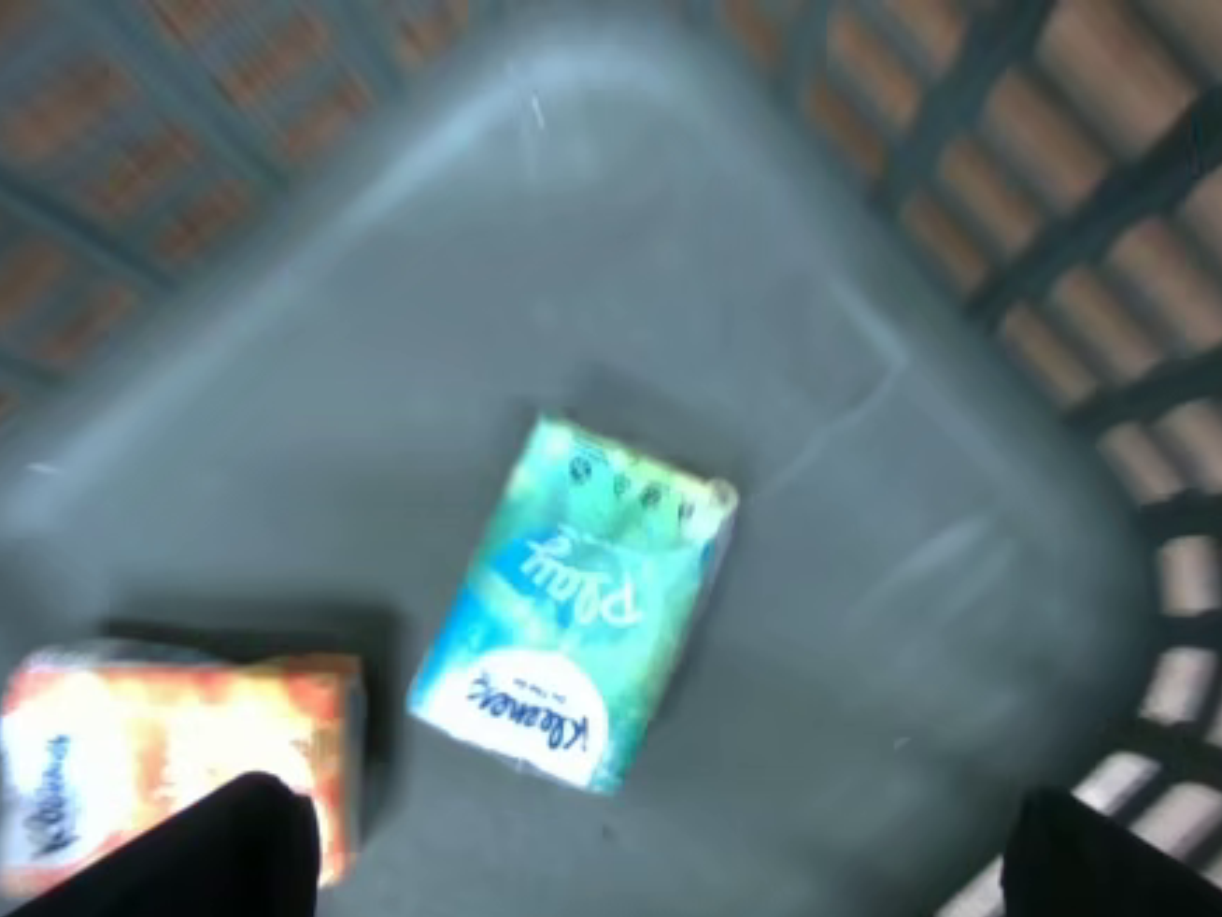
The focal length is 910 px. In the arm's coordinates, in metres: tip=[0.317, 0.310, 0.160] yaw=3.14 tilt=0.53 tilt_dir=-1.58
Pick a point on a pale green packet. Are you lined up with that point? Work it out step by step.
Pale green packet: at (545, 674)
Going straight down, the gripper lands at: (645, 695)
Offset right in the picture ≈ -0.022 m
Offset up in the picture ≈ 0.005 m
Picture right, in the arm's axes = (cos(yaw), sin(yaw)) = (cos(3.14), sin(3.14)) = (-1.000, 0.002)
Picture up, in the arm's axes = (-sin(yaw), cos(yaw)) = (-0.002, -1.000)
Move = offset right * picture right + offset up * picture up = -0.022 * (-1.000, 0.002) + 0.005 * (-0.002, -1.000) = (0.022, -0.005) m
New position = tip + move = (0.317, 0.310) + (0.022, -0.005) = (0.339, 0.305) m
Distance to move = sqrt(0.022^2 + (-0.005)^2) = 0.023 m
Lined up (within 0.02 m)? 0.023 >= 0.02, so no
